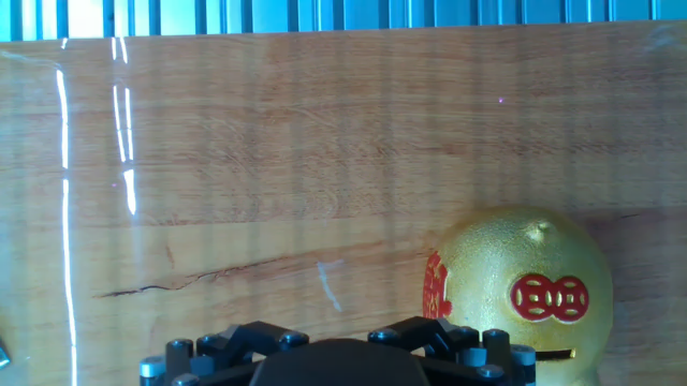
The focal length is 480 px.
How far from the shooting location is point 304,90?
423mm

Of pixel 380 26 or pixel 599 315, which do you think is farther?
pixel 380 26

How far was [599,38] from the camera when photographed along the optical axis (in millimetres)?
426

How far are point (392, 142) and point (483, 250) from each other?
0.450ft

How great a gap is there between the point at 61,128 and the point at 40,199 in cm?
6.5

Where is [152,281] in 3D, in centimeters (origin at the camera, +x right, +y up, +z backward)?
(-16.7, -8.0, -42.1)

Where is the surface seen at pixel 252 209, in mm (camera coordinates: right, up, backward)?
(-82, -18, -422)

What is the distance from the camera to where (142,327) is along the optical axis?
42.1cm

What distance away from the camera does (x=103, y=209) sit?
420mm

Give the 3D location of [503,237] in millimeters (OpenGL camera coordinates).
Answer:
(105, -33, -325)

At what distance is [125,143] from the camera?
42.0cm

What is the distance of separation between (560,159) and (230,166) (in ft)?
0.95

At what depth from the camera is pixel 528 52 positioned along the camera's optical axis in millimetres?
425

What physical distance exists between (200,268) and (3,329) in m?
0.18

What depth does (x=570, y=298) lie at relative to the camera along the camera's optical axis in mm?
305

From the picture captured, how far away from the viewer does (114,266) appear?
0.42 metres

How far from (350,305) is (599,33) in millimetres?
322

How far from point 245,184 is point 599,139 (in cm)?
31.1

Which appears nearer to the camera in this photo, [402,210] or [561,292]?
[561,292]

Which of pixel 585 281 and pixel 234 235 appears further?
pixel 234 235

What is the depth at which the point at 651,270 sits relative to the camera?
1.396 feet
